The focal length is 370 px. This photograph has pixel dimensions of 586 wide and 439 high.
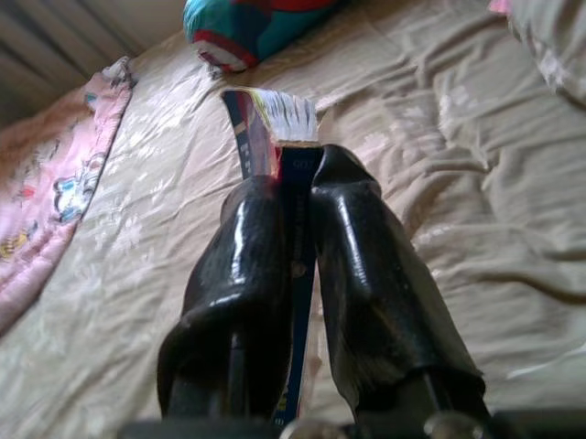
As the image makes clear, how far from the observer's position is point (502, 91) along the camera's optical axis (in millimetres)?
443

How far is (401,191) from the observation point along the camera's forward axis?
414mm

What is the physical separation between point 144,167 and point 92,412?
0.49m

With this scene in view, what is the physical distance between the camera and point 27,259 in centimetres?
70.6

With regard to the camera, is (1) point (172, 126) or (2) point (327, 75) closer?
(2) point (327, 75)

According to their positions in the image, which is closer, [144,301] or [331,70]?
[144,301]

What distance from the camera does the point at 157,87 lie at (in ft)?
3.40

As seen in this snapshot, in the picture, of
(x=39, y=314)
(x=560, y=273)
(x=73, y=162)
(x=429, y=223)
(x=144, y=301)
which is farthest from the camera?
(x=73, y=162)

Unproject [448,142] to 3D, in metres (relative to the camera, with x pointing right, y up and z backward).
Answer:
(0.193, 0.090, -0.439)

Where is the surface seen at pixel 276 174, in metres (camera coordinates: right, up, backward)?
(-0.003, 0.011, -0.092)

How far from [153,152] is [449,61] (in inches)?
23.96

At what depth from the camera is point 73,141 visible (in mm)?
1022

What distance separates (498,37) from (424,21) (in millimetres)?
150

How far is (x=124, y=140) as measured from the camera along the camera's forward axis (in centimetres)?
90.7

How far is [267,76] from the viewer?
761 millimetres

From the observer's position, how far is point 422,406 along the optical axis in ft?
0.20

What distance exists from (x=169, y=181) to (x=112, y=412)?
15.85 inches

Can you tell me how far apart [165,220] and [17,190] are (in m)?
0.64

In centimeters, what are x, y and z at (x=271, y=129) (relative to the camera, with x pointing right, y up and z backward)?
(-0.5, 2.4, -10.0)

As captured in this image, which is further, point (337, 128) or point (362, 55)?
point (362, 55)

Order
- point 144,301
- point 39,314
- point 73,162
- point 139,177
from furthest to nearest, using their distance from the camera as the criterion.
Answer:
point 73,162 > point 139,177 > point 39,314 > point 144,301

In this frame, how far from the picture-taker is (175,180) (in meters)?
0.69

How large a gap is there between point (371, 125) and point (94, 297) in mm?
500
